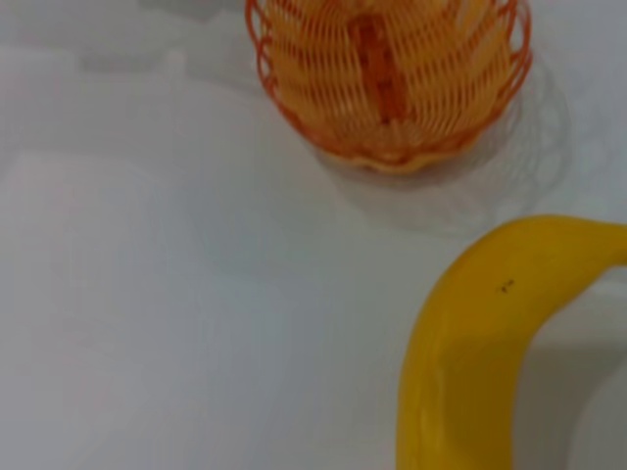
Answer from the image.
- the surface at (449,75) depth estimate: 30.6 cm.
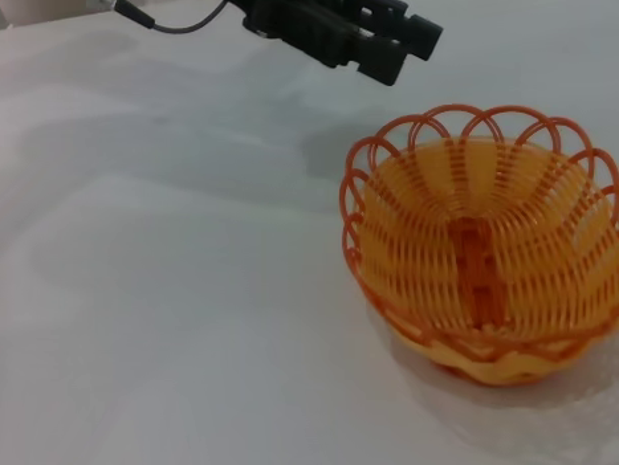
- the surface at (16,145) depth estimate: 52.8 cm.
